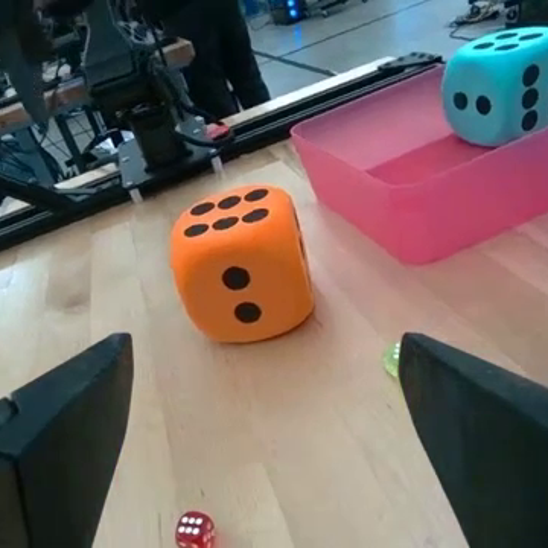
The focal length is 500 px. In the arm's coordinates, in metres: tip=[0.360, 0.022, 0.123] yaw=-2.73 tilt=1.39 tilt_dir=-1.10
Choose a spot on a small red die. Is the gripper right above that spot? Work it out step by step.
Small red die: pixel (195, 525)
Going straight down, the gripper lands: below the image
Error right in the image: about -0.067 m
Error up in the image: about 0.046 m
Image right, in the arm's axes = (cos(yaw), sin(yaw)) = (cos(-2.73), sin(-2.73)) = (-0.916, -0.400)
Image up, in the arm's axes = (-sin(yaw), cos(yaw)) = (0.400, -0.916)
Move = error right * image right + error up * image up = -0.067 * (-0.916, -0.400) + 0.046 * (0.400, -0.916) = (0.080, -0.015) m
Goal = tip + move = (0.360, 0.022) + (0.080, -0.015) = (0.440, 0.007) m
Length of the move = sqrt(0.080^2 + (-0.015)^2) = 0.081 m
Lined up (within 0.02 m)? 0.081 >= 0.02, so no
